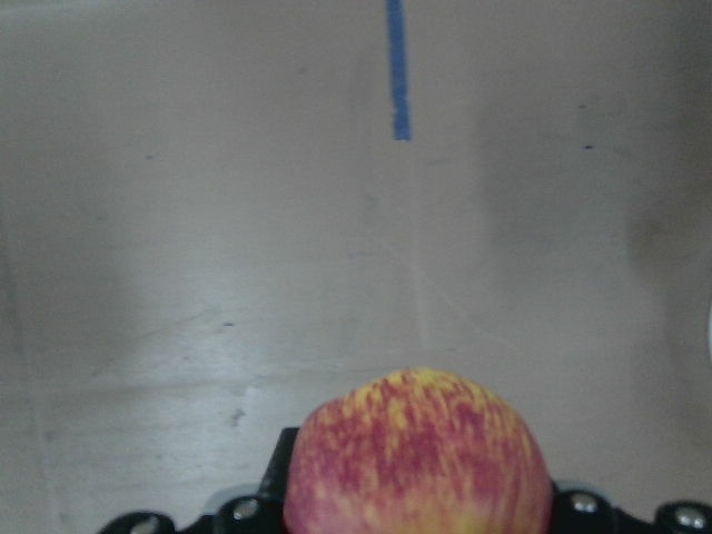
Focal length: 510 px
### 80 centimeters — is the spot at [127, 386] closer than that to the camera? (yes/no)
Yes

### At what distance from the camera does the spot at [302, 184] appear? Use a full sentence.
The camera sees the spot at [302, 184] at a depth of 30.5 centimeters.

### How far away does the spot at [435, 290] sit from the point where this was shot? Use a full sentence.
The spot at [435, 290] has a depth from the camera of 31.2 centimeters.

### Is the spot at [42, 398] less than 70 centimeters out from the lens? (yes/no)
Yes

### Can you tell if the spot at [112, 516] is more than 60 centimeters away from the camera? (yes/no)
No

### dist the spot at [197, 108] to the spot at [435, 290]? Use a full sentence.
In the real scene, the spot at [197, 108] and the spot at [435, 290] are separated by 17.7 centimeters, point to point.

